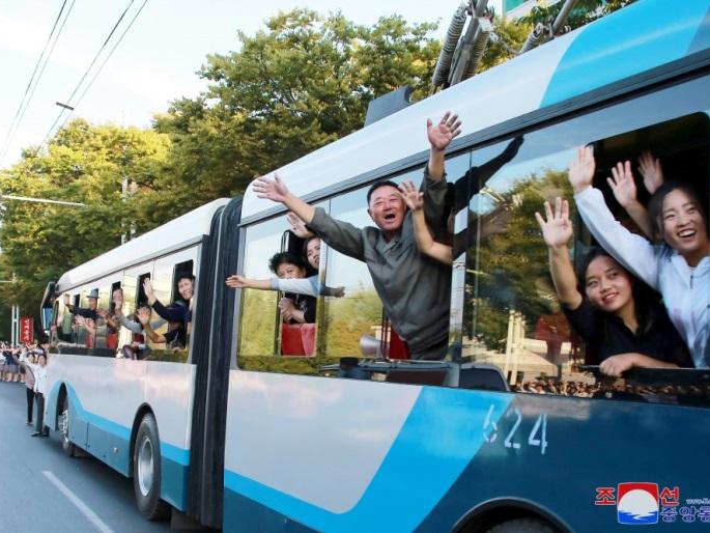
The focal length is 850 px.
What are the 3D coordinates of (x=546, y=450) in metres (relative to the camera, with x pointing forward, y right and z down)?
(3.43, 0.77, 0.74)

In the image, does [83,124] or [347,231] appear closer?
[347,231]

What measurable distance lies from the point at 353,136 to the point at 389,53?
13772mm

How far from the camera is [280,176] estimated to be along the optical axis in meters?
6.60

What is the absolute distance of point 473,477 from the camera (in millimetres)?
3813

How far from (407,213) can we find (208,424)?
3409 mm

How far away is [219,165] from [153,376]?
1039 cm

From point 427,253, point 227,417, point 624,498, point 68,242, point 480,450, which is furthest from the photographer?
point 68,242

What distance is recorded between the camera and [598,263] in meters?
3.40

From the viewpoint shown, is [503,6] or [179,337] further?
[503,6]

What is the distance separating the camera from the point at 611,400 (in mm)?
3219

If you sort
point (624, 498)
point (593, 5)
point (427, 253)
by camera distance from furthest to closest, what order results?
point (593, 5) → point (427, 253) → point (624, 498)

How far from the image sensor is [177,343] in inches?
317

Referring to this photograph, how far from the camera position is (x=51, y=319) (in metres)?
16.1

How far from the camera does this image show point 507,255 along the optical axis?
3875 mm

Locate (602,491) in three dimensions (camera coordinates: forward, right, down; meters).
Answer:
(3.17, 0.92, 0.83)

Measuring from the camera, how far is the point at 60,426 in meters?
14.2

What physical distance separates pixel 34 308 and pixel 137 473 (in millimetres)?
37682

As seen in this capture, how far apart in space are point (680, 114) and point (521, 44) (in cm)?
1561

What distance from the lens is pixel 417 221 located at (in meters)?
4.56

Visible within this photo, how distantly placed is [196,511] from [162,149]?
108 feet

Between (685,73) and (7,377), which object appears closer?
(685,73)

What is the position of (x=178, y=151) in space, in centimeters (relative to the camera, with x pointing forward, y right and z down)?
(1915, -399, -259)
